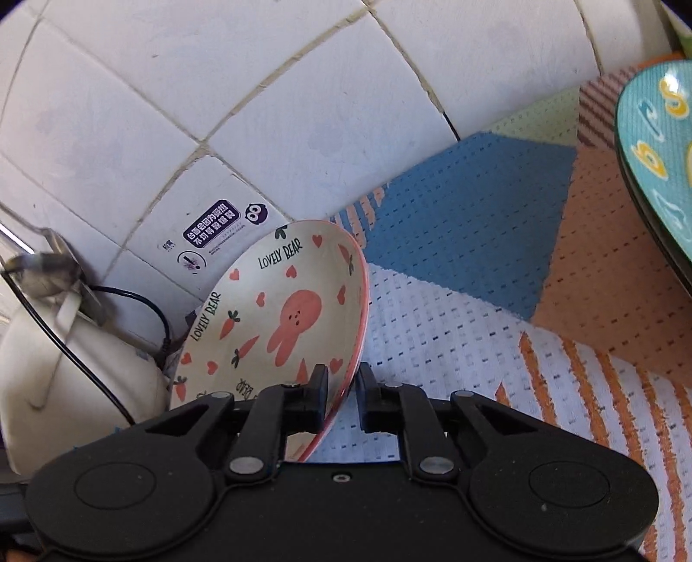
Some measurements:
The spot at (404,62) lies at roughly 16.3 cm from the camera.
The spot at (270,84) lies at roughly 17.3 cm from the camera.
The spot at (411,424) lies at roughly 7.4 cm from the camera.
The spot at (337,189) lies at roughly 24.1 cm from the camera.
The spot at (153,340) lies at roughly 37.2 cm from the camera.
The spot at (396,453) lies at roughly 13.3 cm from the camera.
